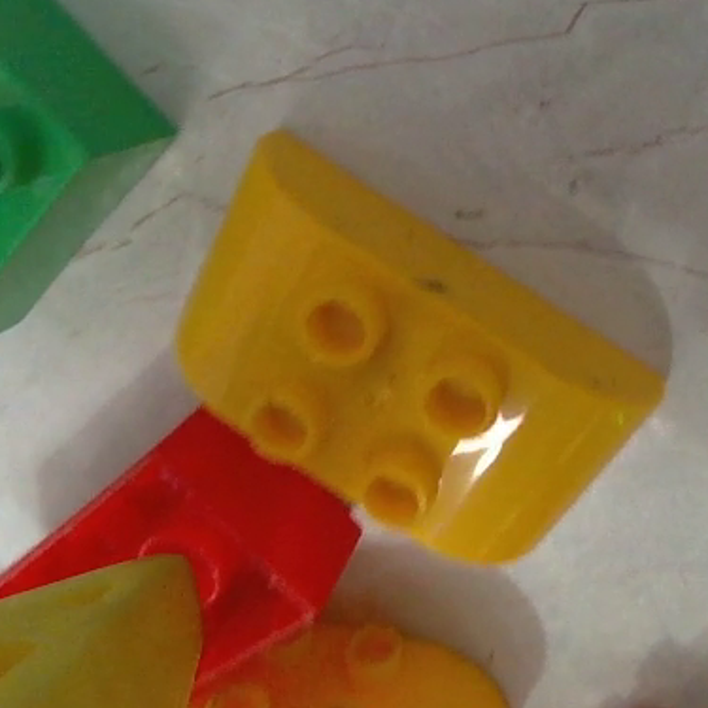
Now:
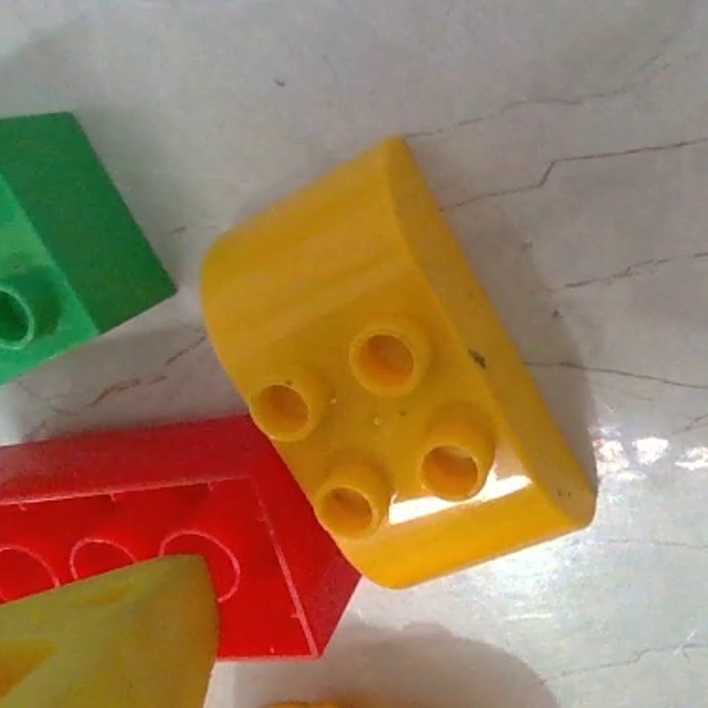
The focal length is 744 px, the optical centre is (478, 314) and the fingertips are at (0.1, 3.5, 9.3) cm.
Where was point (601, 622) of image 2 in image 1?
[593, 538]
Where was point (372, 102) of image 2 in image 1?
out of view
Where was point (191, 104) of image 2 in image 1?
out of view
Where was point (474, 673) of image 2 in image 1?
[455, 584]
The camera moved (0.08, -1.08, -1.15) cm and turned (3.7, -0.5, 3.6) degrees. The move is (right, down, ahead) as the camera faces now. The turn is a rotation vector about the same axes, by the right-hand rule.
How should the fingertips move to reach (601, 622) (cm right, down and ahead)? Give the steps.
Same point in image 1: (593, 538)
Lens distortion: small
With the camera's turn undone = (593, 538) rotated by (-3.7, 0.5, -3.6) degrees = (618, 584)
Shift in y = 584 - 622 = -38 px
Pixels from centre = 584 - 314 = 270 px
Depth = (focal length × move down - pixels from centre × move ahead) / shift = (744 × (-1.08) - 270 × (-1.15)) / (-38) = (-803.52 - (-310.5)) / (-38) = -493.02 / (-38) = 13.0 cm
Right of the camera = (x - centre x) × depth / focal length = (601 - 478) × 13.0 / 744 = 2.1 cm
Down from the camera = (y - centre y) × depth / focal length = (622 - 314) × 13.0 / 744 = 5.4 cm
From the fingertips = (right, down, depth) - fingertips = (2.1, 5.4, 13.0) - (0.1, 3.5, 9.3) = (2.0, 1.9, 3.7) cm
Between the fingers? no
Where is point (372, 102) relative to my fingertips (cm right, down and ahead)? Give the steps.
Same point in image 1: out of view, so can't triangulate
Depth ≈ 10.2 cm
Right of the camera = (x - centre x) × depth / focal length = (372 - 478) × 10.2 / 744 = -1.5 cm
Down from the camera = (y - centre y) × depth / focal length = (102 - 314) × 10.2 / 744 = -2.9 cm
From the fingertips = (right, down, depth) - fingertips = (-1.5, -2.9, 10.2) - (0.1, 3.5, 9.3) = (-1.6, -6.4, 0.9) cm
Between the fingers? no
